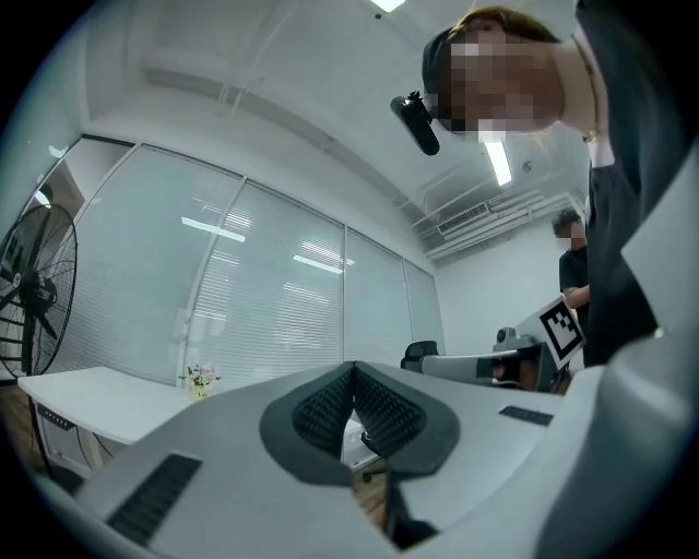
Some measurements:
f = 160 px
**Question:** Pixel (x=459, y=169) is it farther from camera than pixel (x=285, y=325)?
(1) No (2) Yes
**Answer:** (2) Yes

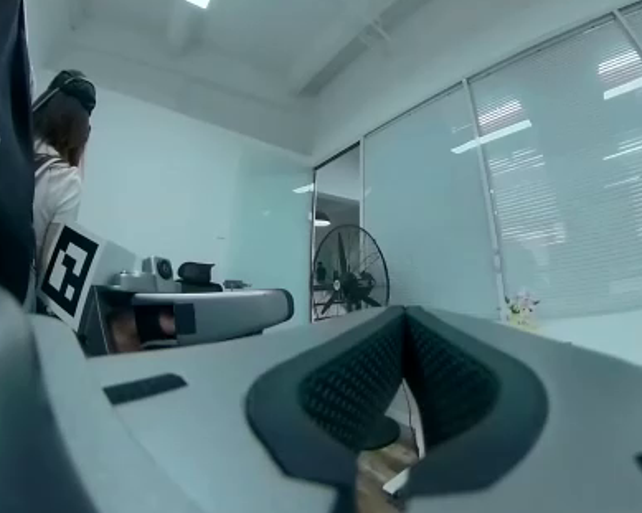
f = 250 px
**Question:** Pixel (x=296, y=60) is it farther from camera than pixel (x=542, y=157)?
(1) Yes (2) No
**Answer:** (1) Yes

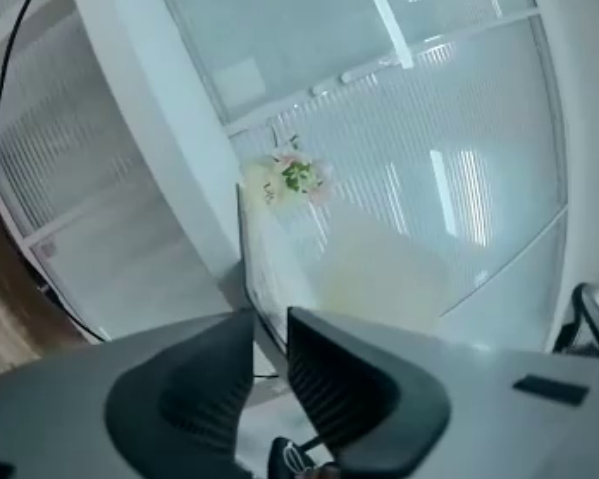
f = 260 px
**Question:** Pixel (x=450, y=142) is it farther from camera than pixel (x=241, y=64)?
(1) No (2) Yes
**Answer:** (2) Yes

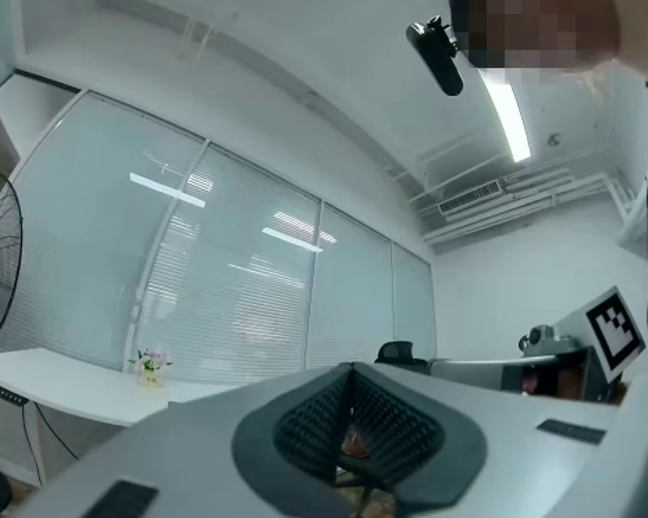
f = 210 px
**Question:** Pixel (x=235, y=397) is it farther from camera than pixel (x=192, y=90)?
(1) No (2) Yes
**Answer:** (1) No

